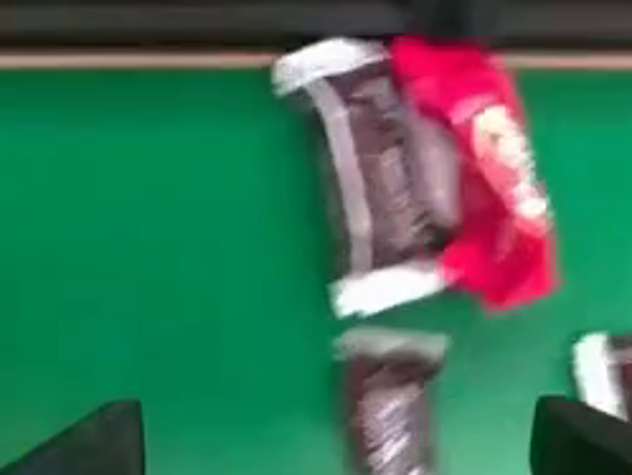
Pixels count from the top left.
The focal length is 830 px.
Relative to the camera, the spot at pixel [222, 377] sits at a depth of 23.4 cm.
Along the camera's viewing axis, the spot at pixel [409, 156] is 23.4 cm out.
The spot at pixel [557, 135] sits 24.8 cm from the camera.
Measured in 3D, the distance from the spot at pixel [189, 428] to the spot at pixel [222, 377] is 1.7 cm.
